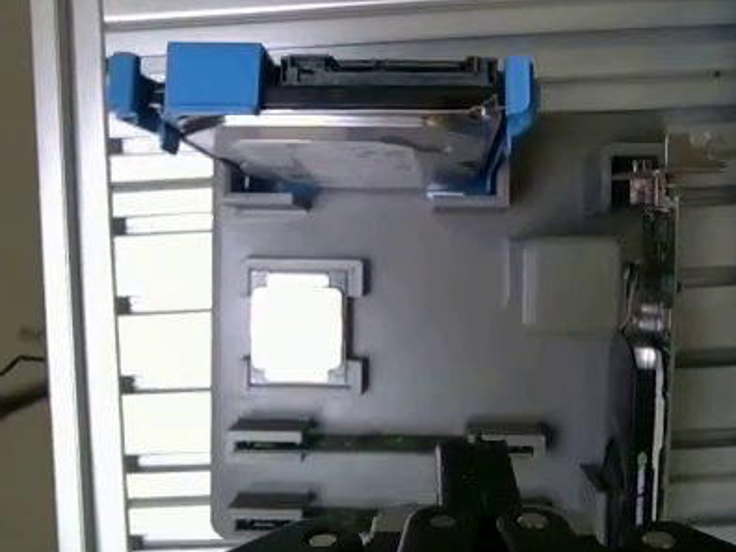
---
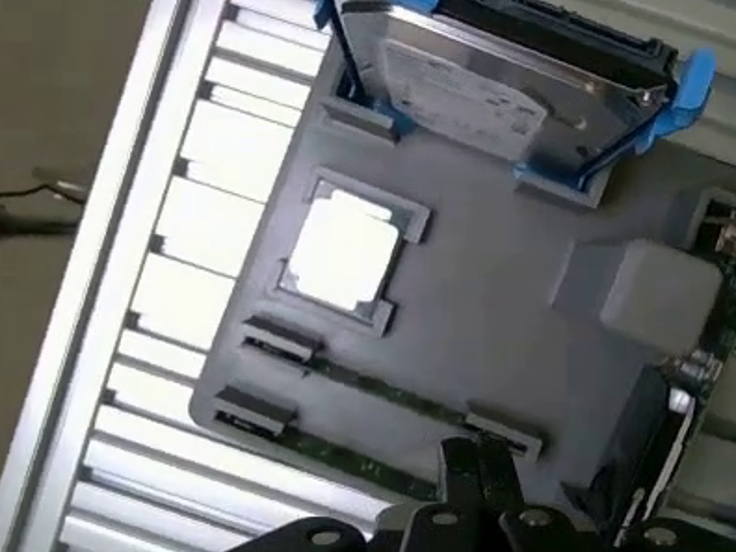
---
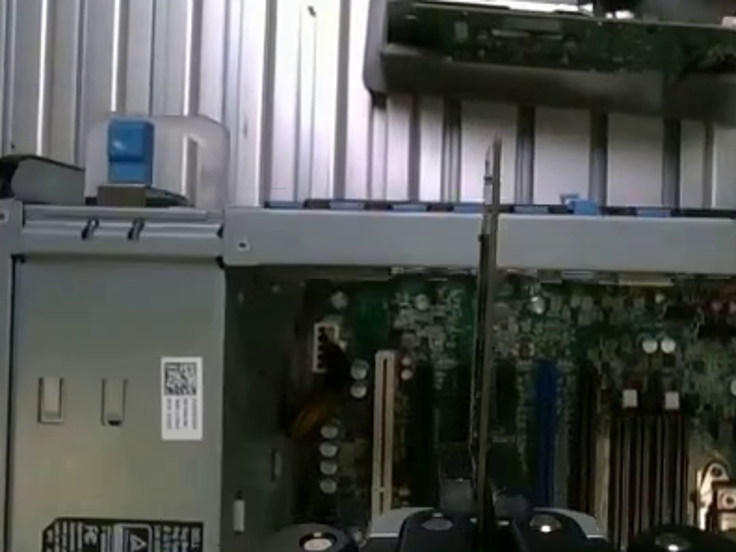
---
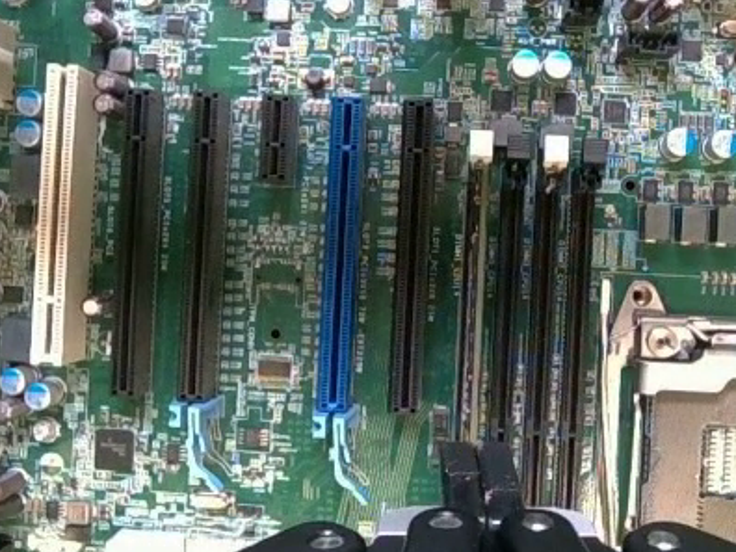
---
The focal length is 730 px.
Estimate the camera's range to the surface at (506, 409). 21.1 cm.
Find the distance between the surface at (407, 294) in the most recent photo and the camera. 21.0 cm.
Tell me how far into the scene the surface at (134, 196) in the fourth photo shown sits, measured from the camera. 21.7 cm.
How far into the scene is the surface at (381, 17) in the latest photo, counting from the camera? 21.6 cm.
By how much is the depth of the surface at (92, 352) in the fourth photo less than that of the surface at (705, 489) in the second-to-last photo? 13.5 cm.
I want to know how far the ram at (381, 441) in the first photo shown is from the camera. 35.0 cm.
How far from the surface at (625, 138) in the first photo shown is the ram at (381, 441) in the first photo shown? 18.6 cm.
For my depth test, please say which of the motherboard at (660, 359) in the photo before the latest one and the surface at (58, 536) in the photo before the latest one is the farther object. The motherboard at (660, 359) in the photo before the latest one.
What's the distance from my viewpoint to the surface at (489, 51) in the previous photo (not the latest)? 35.2 cm.
